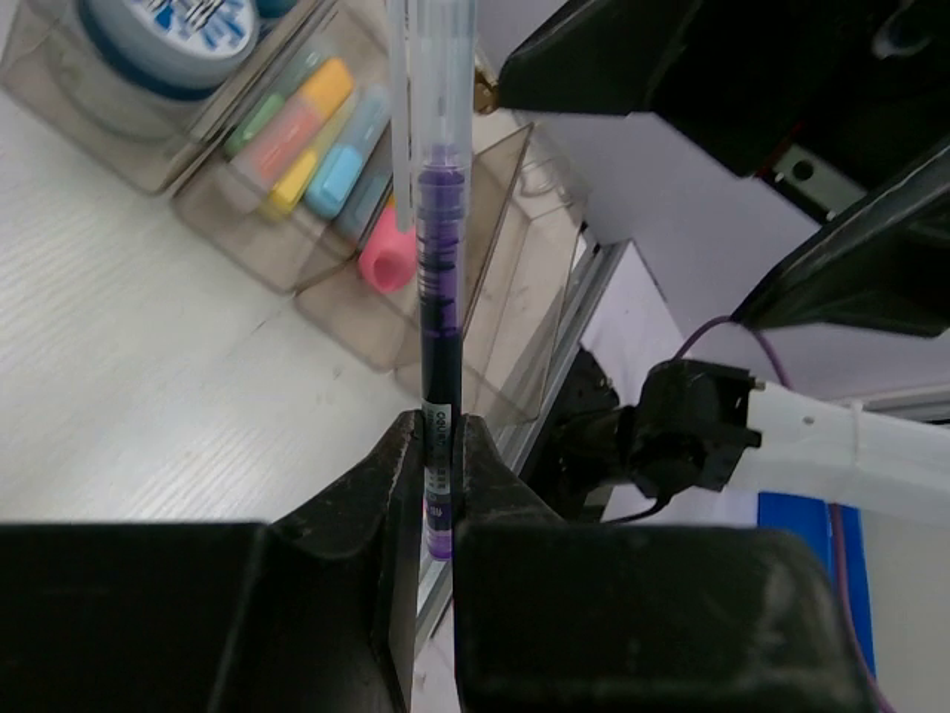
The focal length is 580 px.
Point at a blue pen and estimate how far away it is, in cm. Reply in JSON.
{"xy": [337, 174], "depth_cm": 34.6}
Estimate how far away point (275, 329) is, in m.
0.317
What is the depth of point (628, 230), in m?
0.661
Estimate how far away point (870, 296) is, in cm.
13.6
